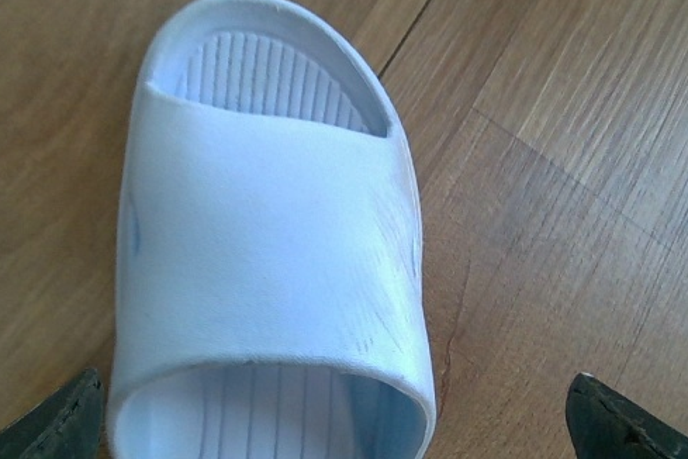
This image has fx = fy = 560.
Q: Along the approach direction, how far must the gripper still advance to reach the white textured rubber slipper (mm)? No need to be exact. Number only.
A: 49
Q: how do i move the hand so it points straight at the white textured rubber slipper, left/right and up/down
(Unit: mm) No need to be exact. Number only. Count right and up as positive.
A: -13, -56
